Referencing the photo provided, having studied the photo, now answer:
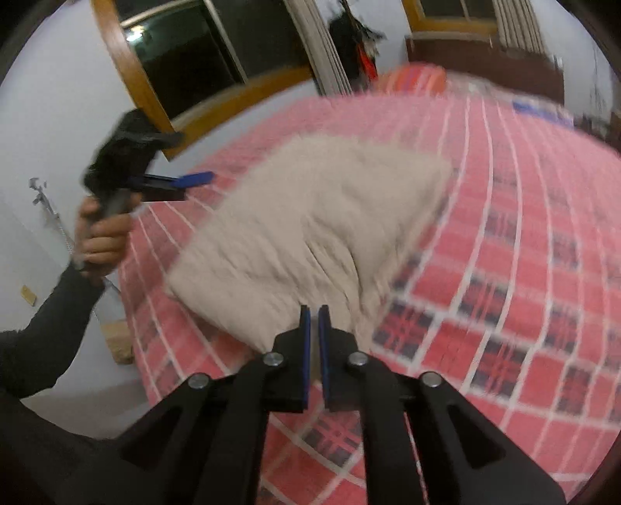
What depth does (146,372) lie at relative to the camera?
22.8cm

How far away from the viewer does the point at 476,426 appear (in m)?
0.043

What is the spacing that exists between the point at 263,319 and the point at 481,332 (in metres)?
0.164

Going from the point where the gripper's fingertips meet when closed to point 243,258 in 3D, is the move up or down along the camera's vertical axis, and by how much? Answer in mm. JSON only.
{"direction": "up", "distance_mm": 35}

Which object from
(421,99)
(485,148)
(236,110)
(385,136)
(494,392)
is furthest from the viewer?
(236,110)

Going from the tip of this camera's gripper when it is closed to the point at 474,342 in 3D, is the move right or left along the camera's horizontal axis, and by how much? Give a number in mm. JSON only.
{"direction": "right", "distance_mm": 124}

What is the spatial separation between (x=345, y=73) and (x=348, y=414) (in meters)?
2.727

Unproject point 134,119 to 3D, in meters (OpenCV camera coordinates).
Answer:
(-0.236, -0.181, 0.213)

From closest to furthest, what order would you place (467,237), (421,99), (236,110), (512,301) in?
1. (512,301)
2. (467,237)
3. (421,99)
4. (236,110)

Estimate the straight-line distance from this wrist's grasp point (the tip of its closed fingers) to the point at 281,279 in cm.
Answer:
3.8

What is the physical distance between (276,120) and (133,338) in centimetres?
87.9

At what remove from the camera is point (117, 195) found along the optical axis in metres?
0.228

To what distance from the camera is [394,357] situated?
162 millimetres

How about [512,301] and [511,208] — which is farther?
[511,208]

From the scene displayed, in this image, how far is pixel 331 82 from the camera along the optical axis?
71.31 inches

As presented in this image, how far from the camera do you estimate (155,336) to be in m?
0.264

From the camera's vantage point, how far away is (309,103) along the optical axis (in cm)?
89.4

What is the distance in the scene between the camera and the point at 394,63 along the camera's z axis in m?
2.129

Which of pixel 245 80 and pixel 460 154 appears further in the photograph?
pixel 245 80

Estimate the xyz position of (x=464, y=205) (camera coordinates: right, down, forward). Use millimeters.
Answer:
(189, -62, 249)

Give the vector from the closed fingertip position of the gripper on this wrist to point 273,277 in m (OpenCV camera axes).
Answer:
(-0.027, -0.022, 0.028)

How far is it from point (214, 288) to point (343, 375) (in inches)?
4.97

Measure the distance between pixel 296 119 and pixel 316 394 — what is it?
0.828m

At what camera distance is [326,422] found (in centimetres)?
14.5

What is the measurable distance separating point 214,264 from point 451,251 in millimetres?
224

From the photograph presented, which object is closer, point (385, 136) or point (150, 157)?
point (150, 157)

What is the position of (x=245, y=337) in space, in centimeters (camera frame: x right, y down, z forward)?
(-4.1, 5.1, 13.9)
